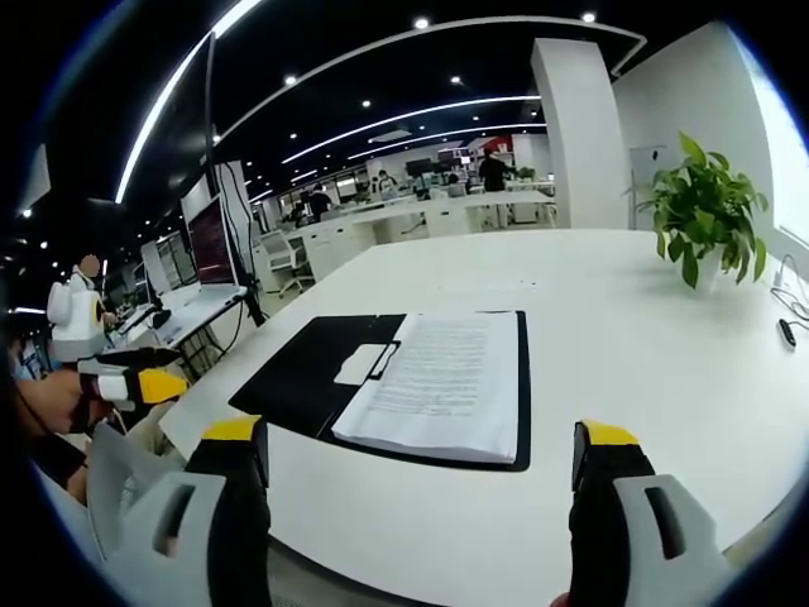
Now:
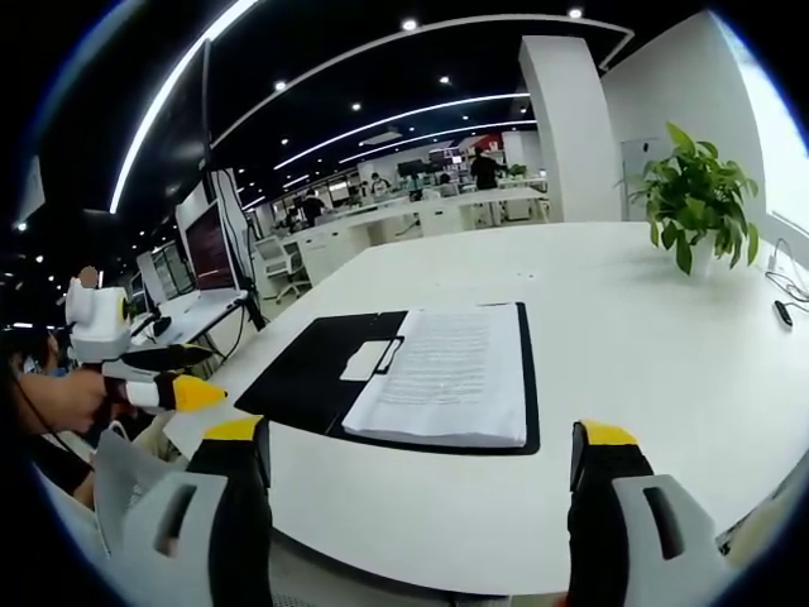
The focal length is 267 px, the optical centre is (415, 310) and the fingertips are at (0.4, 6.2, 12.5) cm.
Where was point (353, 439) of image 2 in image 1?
[343, 445]
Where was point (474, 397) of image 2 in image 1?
[466, 409]
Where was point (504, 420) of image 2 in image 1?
[495, 435]
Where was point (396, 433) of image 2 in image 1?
[385, 441]
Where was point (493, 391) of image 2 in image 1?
[486, 403]
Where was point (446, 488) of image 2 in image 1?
[433, 501]
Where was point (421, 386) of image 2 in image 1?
[414, 394]
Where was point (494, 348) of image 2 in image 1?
[491, 358]
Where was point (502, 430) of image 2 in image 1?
[492, 446]
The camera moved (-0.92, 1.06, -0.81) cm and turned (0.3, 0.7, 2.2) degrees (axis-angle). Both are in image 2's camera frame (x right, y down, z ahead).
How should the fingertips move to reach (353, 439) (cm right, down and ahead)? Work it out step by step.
Match in image 1: (343, 445)
Lens distortion: too large to triangulate
Depth ≈ 29.0 cm
Right of the camera ≈ -7.5 cm
Down from the camera ≈ 15.6 cm
Offset = (right, down, depth) - fingertips = (-7.5, 15.6, 29.0) - (0.4, 6.2, 12.5) = (-7.9, 9.4, 16.5) cm
Between the fingers? no
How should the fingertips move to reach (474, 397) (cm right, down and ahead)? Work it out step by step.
Match in image 1: (466, 409)
Lens distortion: too large to triangulate
Depth ≈ 29.3 cm
Right of the camera ≈ 6.9 cm
Down from the camera ≈ 10.1 cm
Offset = (right, down, depth) - fingertips = (6.9, 10.1, 29.3) - (0.4, 6.2, 12.5) = (6.5, 3.9, 16.8) cm
Between the fingers? no
